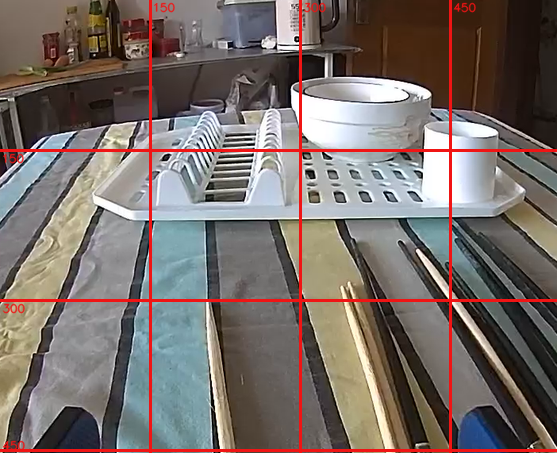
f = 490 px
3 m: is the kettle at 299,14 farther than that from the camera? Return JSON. {"value": false}
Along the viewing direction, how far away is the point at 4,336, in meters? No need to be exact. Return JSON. {"value_m": 0.26}
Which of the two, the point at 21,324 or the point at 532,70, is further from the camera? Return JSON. {"value": "point at 532,70"}
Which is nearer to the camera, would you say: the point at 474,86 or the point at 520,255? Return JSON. {"value": "point at 520,255"}
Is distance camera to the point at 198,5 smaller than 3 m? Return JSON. {"value": true}
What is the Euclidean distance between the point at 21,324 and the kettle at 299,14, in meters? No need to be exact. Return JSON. {"value_m": 1.41}
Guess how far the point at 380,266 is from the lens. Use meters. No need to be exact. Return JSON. {"value_m": 0.33}
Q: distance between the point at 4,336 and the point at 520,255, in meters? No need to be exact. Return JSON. {"value_m": 0.37}
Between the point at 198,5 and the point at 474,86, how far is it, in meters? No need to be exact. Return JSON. {"value_m": 1.19}
